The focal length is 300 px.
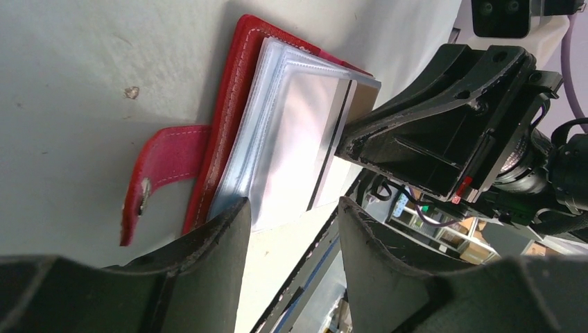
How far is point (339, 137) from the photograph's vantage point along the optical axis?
0.637 ft

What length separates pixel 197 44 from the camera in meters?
0.093

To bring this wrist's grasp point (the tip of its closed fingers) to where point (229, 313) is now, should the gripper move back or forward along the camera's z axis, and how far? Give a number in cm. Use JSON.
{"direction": "back", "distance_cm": 4.7}

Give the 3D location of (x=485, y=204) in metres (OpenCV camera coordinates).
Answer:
(0.213, 0.041, 0.333)

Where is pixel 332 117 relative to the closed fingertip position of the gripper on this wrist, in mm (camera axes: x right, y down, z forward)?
(23, -47, 24)

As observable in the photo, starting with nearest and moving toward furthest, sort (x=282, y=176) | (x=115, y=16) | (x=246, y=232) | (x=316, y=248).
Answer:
(x=115, y=16)
(x=246, y=232)
(x=282, y=176)
(x=316, y=248)

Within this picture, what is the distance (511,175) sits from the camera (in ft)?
0.732

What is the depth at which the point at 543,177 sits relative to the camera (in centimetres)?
23.5

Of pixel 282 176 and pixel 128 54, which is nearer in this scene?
pixel 128 54

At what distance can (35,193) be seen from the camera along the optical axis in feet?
0.237

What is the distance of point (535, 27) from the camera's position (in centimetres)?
19.2

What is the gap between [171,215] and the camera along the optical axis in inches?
4.56

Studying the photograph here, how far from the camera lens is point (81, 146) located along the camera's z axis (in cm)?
7.7

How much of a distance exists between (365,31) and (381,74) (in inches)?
2.92

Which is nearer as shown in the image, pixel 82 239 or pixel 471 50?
pixel 82 239

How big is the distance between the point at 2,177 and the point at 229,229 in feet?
0.195

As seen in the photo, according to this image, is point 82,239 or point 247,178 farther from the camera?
point 247,178

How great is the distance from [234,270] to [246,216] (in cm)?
3.0

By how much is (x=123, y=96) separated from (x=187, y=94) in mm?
21

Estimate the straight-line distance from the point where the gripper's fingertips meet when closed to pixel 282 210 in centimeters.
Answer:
3.0

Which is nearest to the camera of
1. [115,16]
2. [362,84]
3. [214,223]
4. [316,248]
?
[115,16]

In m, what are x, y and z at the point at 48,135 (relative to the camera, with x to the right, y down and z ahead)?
(-0.058, -0.008, 0.069)

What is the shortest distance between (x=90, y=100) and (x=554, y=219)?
1.121 ft

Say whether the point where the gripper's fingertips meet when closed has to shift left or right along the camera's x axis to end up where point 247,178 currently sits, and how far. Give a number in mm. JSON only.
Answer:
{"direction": "left", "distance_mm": 20}

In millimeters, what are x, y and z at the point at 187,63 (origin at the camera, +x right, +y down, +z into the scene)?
(-34, -33, 93)

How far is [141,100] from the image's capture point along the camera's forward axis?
3.36 inches

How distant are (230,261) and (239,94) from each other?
61 mm
